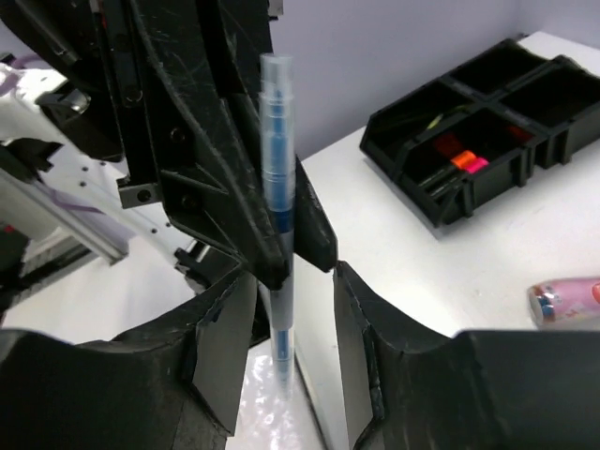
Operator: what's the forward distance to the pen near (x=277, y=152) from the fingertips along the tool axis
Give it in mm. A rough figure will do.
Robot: 6
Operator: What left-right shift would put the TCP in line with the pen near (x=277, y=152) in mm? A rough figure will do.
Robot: 3 to the left
